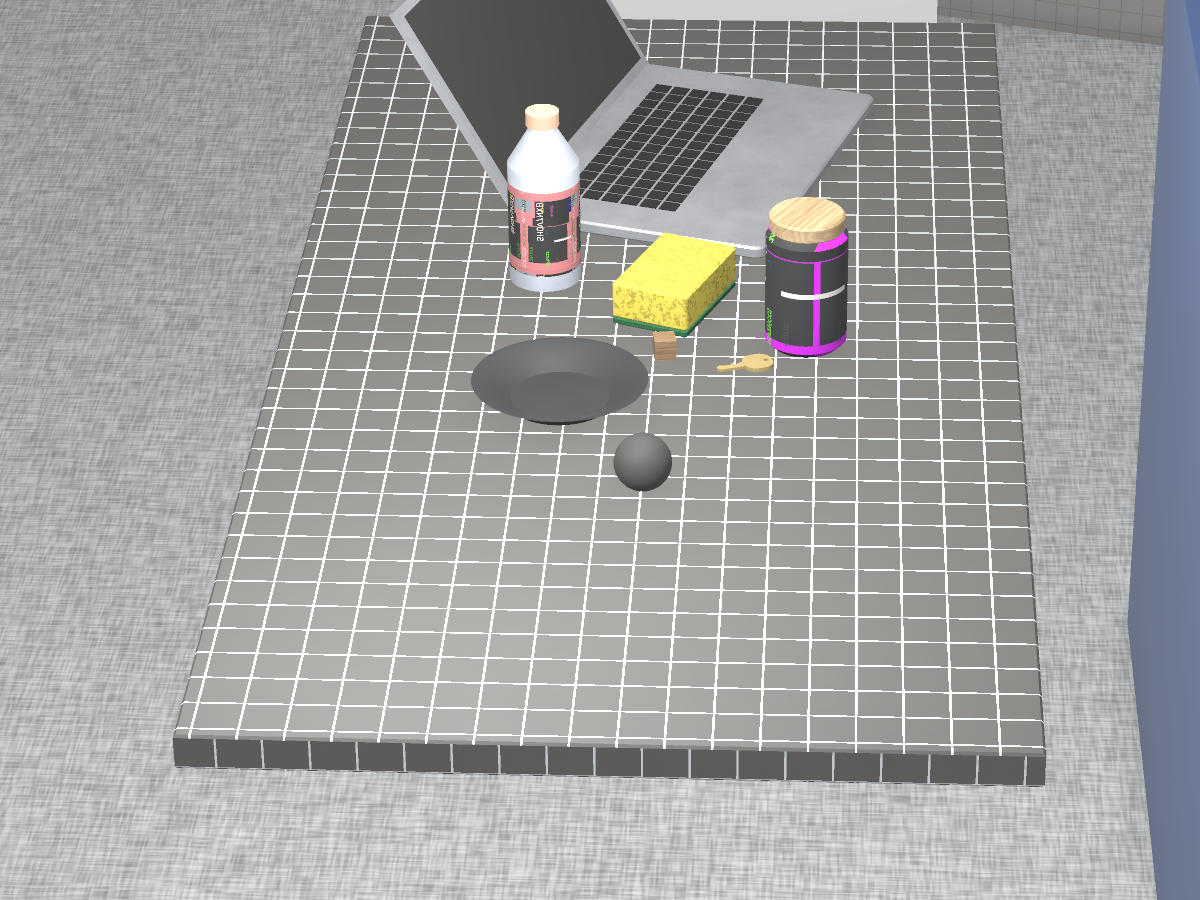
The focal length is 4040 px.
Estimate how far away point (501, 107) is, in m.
3.79
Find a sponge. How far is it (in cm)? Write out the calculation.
Position in the image: (674, 284)
Endpoints: (622, 274), (725, 294)
Apparent size = sqrt((725 - 622)**2 + (294 - 274)**2) = 105 px
True size ~ 9.8 cm
Depth = focal length * true size / apparent size = 4040 * 9.8 / 105 = 377.1 cm
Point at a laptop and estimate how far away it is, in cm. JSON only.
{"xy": [629, 117], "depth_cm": 392.6}
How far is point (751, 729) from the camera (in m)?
3.01
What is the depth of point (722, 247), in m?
3.62
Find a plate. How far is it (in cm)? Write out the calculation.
Position in the image: (559, 380)
Endpoints: (471, 381), (647, 381)
Apparent size = 647 - 471 = 176 px
True size ~ 15.0 cm
Depth = focal length * true size / apparent size = 4040 * 15.0 / 176 = 344.3 cm
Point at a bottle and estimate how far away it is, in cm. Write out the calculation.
Position in the image: (544, 206)
Endpoints: (542, 104), (545, 291)
Apparent size = sqrt((545 - 542)**2 + (291 - 104)**2) = 187 px
True size ~ 17.1 cm
Depth = focal length * true size / apparent size = 4040 * 17.1 / 187 = 369.4 cm
